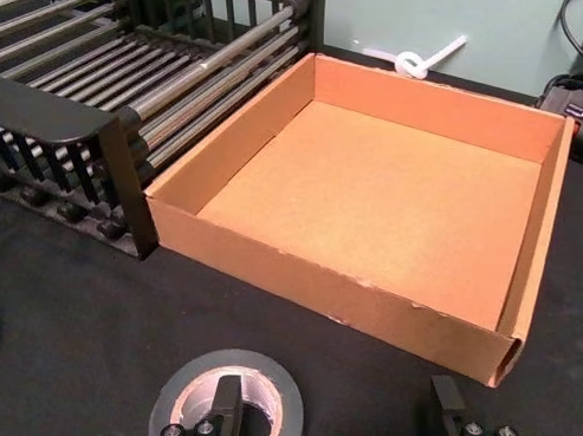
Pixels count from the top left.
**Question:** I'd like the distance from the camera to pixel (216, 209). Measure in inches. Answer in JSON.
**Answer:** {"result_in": 11.9}

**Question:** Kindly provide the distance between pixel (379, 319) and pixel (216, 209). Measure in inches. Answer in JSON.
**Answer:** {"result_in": 5.2}

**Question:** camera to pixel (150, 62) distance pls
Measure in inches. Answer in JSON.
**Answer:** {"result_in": 17.4}

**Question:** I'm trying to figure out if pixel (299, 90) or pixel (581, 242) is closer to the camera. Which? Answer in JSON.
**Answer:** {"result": "pixel (581, 242)"}

